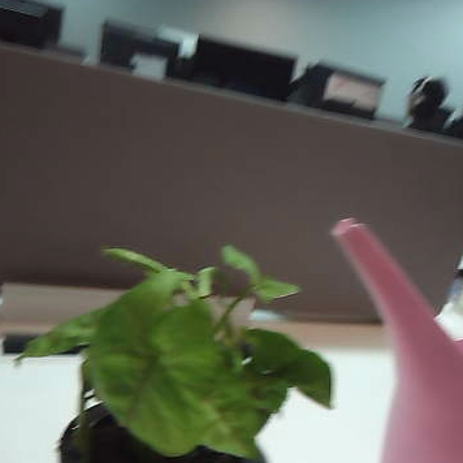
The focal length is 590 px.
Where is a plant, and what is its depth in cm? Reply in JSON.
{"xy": [187, 379], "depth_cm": 25.4}
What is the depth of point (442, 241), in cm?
104.3
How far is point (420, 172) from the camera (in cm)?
95.6
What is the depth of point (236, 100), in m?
0.794
